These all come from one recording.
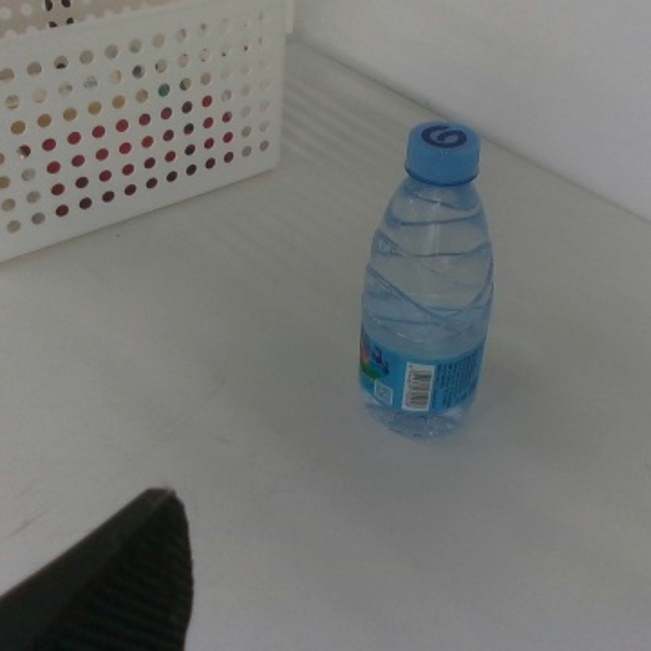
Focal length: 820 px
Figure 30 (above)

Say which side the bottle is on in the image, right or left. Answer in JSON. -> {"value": "right"}
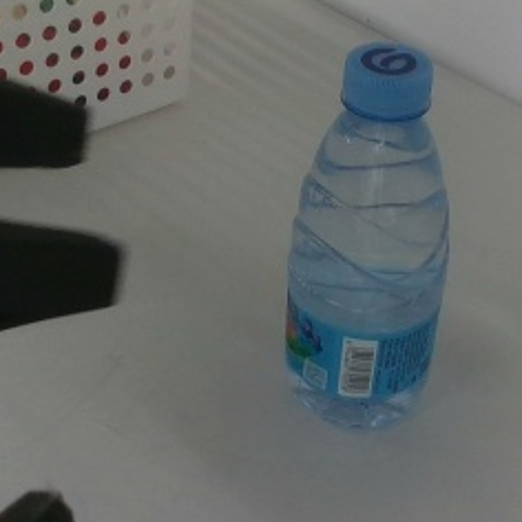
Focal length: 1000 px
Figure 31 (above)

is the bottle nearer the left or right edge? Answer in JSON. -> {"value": "right"}
